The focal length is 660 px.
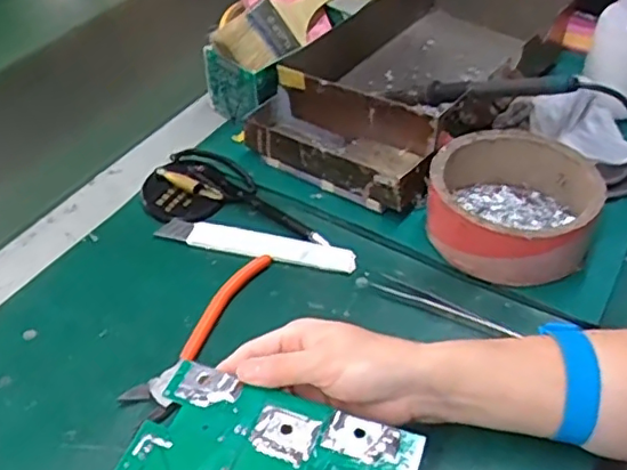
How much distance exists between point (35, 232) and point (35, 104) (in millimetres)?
195

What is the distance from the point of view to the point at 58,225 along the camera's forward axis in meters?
0.533

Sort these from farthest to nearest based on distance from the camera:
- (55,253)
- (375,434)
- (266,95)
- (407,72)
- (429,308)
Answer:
(407,72) → (266,95) → (55,253) → (429,308) → (375,434)

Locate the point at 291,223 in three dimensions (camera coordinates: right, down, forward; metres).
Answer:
(-0.017, -0.009, 0.516)

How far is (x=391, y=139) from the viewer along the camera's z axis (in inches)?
21.06

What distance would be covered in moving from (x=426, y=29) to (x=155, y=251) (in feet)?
1.253

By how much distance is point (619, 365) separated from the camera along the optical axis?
0.364 metres

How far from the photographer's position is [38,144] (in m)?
0.626

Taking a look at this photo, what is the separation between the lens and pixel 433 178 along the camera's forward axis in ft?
1.550

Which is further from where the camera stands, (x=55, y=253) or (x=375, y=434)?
(x=55, y=253)

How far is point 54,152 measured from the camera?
613 mm

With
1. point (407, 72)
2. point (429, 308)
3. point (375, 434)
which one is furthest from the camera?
point (407, 72)

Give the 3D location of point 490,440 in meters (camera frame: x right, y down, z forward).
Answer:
(0.103, 0.120, 0.381)

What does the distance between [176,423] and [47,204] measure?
284 mm

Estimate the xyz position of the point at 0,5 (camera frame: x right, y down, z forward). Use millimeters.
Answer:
(-375, -277, 810)

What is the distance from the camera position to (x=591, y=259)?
474 mm

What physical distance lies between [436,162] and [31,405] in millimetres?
320

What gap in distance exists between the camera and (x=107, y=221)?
53.1cm

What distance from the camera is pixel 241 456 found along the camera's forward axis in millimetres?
332

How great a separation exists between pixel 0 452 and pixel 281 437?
179 millimetres

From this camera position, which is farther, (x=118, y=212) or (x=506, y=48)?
(x=506, y=48)

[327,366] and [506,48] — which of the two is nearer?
[327,366]

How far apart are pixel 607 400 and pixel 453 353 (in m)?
0.090
